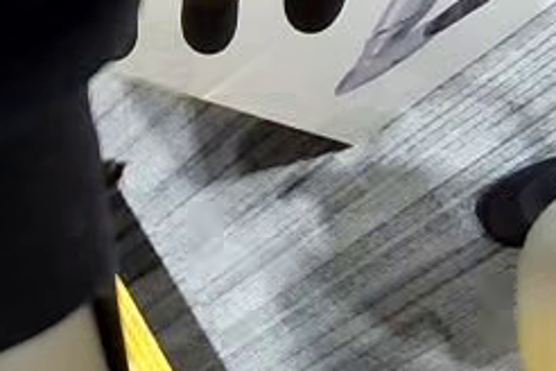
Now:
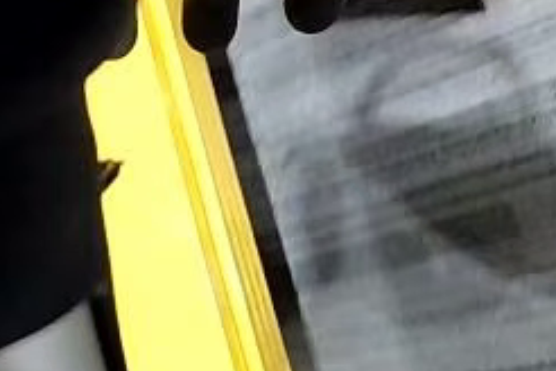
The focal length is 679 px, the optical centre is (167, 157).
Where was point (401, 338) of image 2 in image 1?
out of view
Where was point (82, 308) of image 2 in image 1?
on the gripper
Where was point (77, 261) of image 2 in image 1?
on the gripper
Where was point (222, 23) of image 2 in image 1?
on the gripper
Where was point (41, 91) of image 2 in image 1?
on the gripper
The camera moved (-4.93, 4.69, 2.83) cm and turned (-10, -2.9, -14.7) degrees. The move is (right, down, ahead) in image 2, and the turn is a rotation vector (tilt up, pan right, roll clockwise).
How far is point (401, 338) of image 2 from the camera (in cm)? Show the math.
Match in image 1: out of view, so can't triangulate
Depth by eye: about 55.3 cm
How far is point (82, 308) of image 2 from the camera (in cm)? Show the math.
Match in image 1: it moves with the camera, so can't triangulate
Depth by eye: about 7.4 cm
